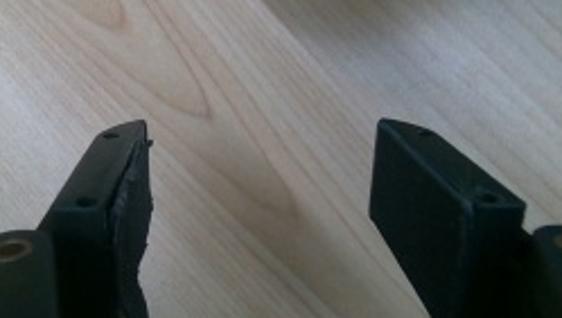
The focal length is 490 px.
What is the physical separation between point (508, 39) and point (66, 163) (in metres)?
0.14

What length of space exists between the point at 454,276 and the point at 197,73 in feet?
0.32

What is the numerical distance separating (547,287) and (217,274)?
0.325ft

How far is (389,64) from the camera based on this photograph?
0.16 meters

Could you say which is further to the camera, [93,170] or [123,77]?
[123,77]

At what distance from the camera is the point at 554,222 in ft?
0.53

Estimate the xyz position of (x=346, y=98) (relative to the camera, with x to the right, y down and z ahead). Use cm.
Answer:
(2.0, -1.9, 15.5)

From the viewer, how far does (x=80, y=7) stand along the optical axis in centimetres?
14.6

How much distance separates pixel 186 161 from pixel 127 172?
0.218 feet

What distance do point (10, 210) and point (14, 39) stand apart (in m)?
0.05

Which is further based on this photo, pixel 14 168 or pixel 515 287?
pixel 14 168

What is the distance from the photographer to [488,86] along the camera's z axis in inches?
6.30

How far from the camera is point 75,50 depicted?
14.6 centimetres

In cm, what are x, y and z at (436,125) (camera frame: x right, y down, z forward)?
(4.7, -1.1, 15.8)

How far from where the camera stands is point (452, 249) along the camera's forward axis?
0.08m

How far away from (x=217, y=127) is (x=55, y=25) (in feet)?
0.20

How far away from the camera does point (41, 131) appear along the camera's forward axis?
0.473ft

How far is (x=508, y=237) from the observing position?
76 mm

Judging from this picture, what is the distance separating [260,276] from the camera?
151 millimetres

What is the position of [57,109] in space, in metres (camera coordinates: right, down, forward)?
(-0.069, -0.015, 0.145)
